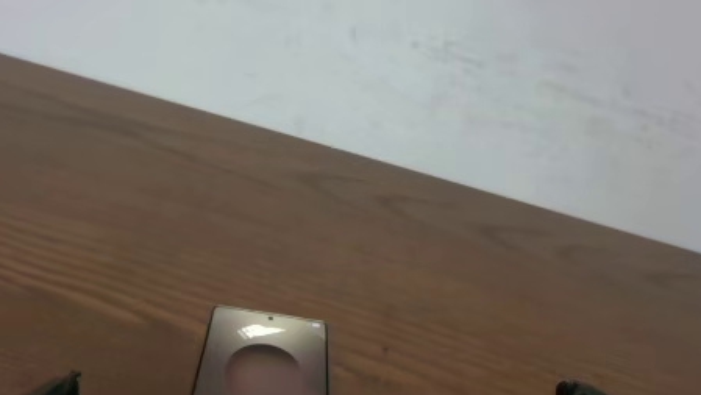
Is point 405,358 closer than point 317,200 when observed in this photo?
Yes

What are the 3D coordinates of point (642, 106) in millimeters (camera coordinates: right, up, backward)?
(325, 100, -579)

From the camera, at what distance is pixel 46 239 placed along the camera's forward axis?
0.343m

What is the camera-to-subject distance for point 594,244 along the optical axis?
590 mm

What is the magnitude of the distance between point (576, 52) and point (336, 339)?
16.36 inches

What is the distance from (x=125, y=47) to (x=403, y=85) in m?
0.316

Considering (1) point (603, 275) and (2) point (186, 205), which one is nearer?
(2) point (186, 205)

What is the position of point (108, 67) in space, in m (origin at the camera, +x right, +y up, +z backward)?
(-0.280, 0.149, -0.585)

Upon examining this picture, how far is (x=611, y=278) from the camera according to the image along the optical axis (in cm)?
52.9

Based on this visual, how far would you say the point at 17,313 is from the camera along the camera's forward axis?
0.284m

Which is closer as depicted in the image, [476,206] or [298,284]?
[298,284]

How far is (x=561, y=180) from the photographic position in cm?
62.3

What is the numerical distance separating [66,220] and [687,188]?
668mm

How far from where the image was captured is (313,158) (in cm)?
57.3

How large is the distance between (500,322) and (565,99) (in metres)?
0.296

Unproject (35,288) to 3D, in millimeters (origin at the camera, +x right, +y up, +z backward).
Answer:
(-196, -56, -304)

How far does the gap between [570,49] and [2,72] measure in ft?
2.012

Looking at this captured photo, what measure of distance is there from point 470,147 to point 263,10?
0.280 m

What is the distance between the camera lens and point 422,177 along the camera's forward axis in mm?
615

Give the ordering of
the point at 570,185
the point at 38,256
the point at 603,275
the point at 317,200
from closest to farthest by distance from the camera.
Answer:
the point at 38,256
the point at 317,200
the point at 603,275
the point at 570,185

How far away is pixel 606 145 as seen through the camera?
60.1cm

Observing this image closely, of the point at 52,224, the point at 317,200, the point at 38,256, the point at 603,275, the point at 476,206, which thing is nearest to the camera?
the point at 38,256

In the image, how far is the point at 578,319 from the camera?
0.443 metres
